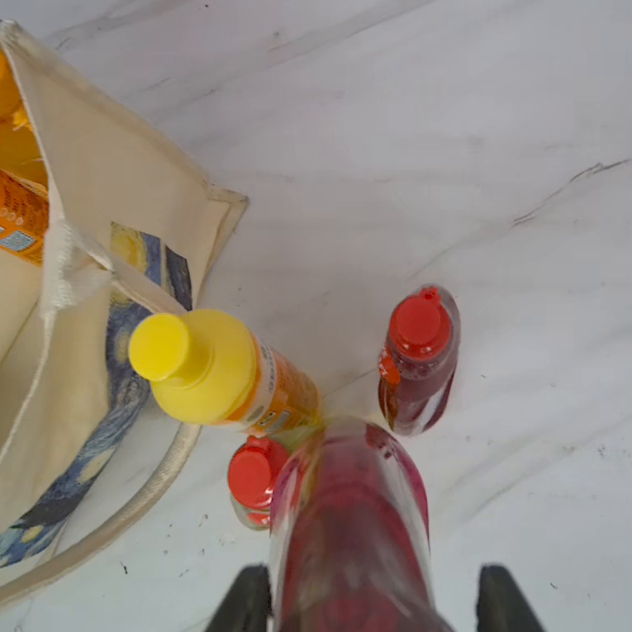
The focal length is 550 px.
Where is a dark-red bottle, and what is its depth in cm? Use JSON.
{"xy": [424, 324], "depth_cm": 26.0}
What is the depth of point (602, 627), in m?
0.395
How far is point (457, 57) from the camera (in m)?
0.536
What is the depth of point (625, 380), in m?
0.437
